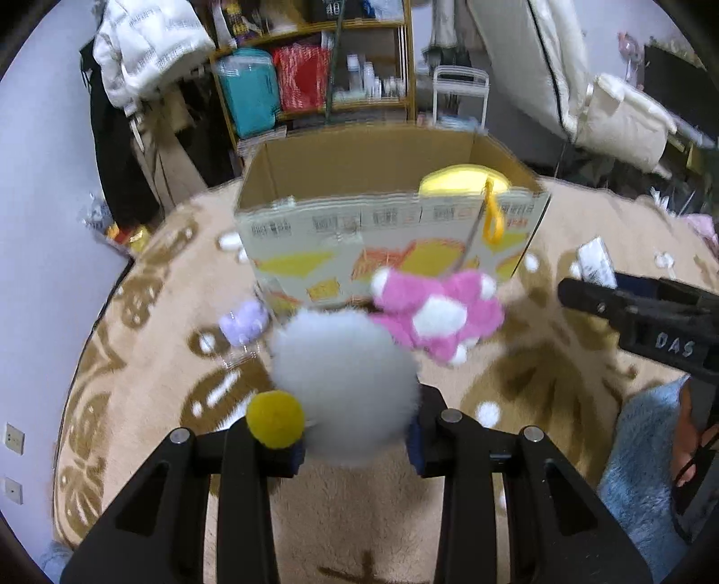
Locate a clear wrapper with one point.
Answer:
[245,321]

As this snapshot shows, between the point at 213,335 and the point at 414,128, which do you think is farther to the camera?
the point at 414,128

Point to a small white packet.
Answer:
(593, 265)

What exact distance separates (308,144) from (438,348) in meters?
0.231

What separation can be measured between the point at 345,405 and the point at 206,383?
0.614 ft

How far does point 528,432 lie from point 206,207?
50.0cm

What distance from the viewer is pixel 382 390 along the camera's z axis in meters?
0.076

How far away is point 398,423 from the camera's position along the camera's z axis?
0.075 meters

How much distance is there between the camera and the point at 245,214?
156 mm

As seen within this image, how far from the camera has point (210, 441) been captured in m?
0.066

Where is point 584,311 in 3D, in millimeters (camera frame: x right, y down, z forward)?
(139, 11, 126)

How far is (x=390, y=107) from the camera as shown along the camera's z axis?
2.893 ft

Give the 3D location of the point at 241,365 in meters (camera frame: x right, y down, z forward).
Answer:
(-0.096, 0.062, 0.215)

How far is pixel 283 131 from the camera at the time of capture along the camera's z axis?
86.6 centimetres

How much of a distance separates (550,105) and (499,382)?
2.693ft

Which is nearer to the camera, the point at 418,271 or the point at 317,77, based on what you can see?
the point at 418,271

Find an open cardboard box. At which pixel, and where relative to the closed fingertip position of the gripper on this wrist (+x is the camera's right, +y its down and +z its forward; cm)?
(387,252), offset (2.3, -6.4, 7.0)

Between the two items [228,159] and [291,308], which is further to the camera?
[228,159]

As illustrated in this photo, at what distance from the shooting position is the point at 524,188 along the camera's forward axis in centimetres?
20.6

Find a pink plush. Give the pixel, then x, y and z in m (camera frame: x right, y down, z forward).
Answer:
(441, 315), at (0.060, 0.016, 0.187)

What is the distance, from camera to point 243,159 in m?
0.910

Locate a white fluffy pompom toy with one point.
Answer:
[344, 382]
